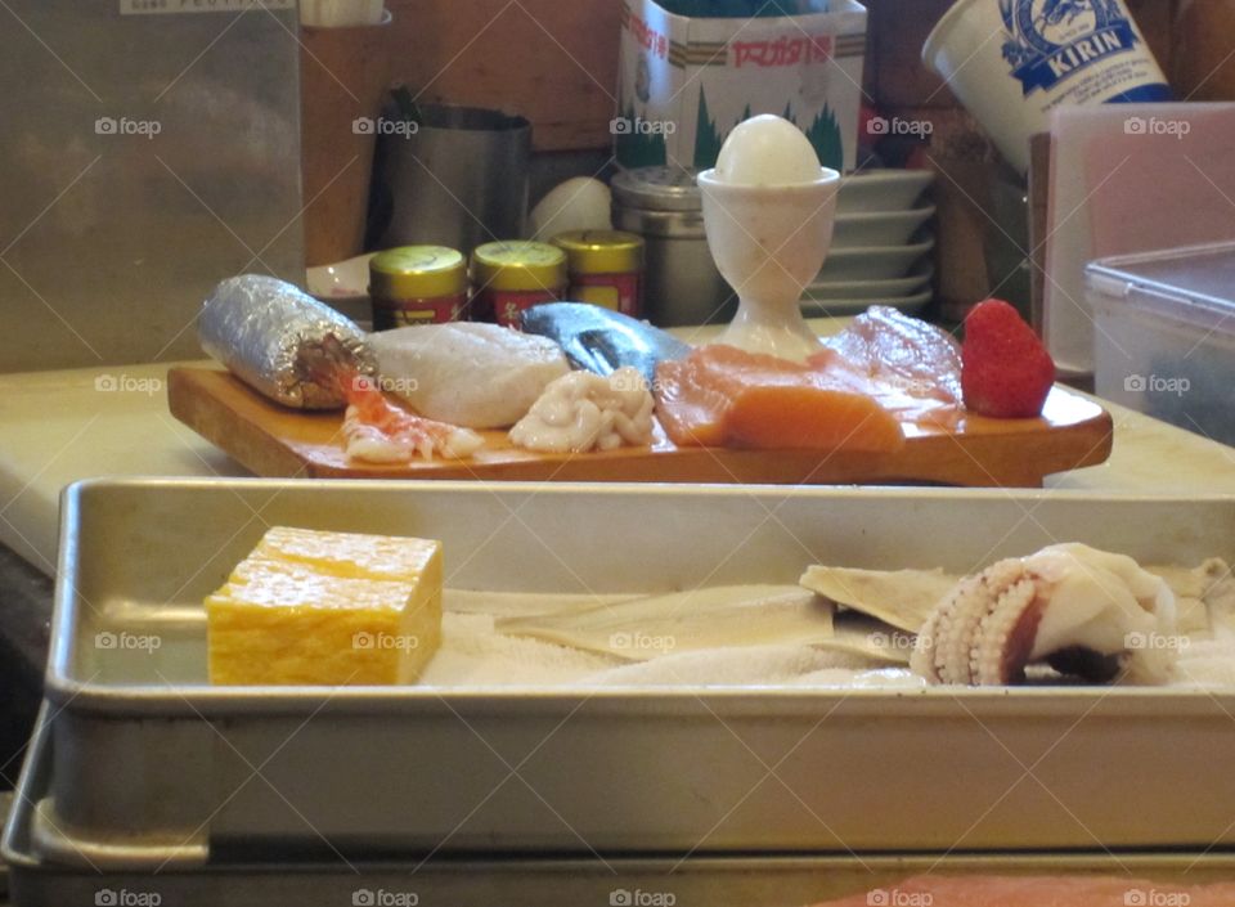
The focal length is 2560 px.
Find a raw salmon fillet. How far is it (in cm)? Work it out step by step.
Position in the image: (816, 391)
Edge pixels: (656, 409), (960, 373)
Size in the image = √((960 − 656)² + (409 − 373)²) = 306 px
True size ≈ 12.6 cm
Distance from the camera = focal length × true size ÷ size in the image = 2560 × 12.6 ÷ 306 = 105.4 cm
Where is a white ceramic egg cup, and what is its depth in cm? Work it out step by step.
Position in the image: (769, 255)
Edge pixels: (767, 185), (775, 355)
Size in the image = √((775 − 767)² + (355 − 185)²) = 170 px
True size ≈ 7.4 cm
Distance from the camera = focal length × true size ÷ size in the image = 2560 × 7.4 ÷ 170 = 111.4 cm
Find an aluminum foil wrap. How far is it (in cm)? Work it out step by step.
Position in the image: (282, 341)
Edge pixels: (205, 304), (375, 373)
Size in the image = √((375 − 205)² + (373 − 304)²) = 183 px
True size ≈ 7.6 cm
Distance from the camera = focal length × true size ÷ size in the image = 2560 × 7.6 ÷ 183 = 106.3 cm
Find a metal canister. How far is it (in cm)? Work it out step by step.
Position in the image: (672, 246)
Edge pixels: (642, 167), (701, 323)
Size in the image = √((701 − 642)² + (323 − 167)²) = 167 px
True size ≈ 9.1 cm
Distance from the camera = focal length × true size ÷ size in the image = 2560 × 9.1 ÷ 167 = 139.5 cm
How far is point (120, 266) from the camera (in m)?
1.237
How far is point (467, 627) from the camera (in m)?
0.894
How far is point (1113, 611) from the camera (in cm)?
81.3
